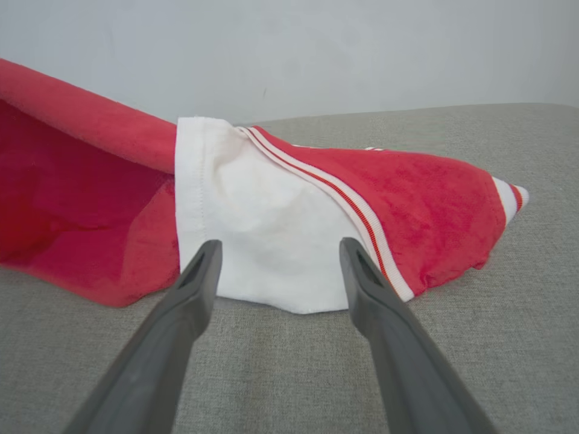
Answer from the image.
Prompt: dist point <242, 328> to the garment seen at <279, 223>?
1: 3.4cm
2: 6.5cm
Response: 2

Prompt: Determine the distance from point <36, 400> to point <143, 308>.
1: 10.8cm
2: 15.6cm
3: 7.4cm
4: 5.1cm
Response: 3

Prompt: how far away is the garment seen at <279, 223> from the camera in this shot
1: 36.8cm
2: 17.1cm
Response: 2

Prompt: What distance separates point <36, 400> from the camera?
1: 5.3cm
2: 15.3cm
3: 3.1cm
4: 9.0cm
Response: 2

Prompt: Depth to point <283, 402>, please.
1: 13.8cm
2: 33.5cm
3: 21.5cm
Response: 1

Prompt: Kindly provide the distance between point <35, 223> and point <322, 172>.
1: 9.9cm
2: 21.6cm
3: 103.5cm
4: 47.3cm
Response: 2

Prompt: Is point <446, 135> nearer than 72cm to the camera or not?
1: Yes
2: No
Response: 1

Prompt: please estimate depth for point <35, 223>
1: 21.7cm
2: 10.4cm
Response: 1

